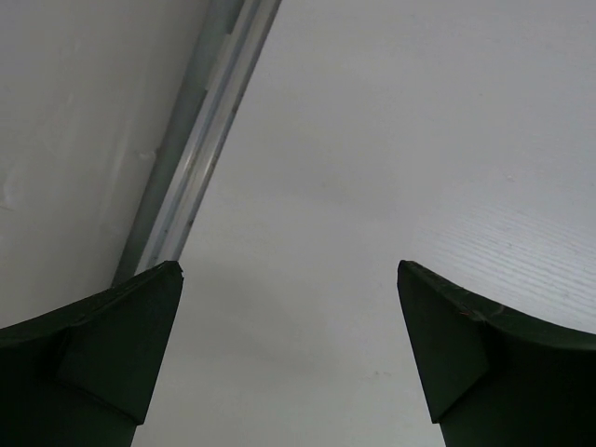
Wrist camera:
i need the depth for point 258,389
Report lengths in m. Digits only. 0.310
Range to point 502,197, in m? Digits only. 0.298
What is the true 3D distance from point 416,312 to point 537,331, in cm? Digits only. 5.3
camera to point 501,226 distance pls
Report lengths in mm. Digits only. 296
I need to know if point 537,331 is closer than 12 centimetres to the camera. Yes.
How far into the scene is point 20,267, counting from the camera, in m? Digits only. 0.277
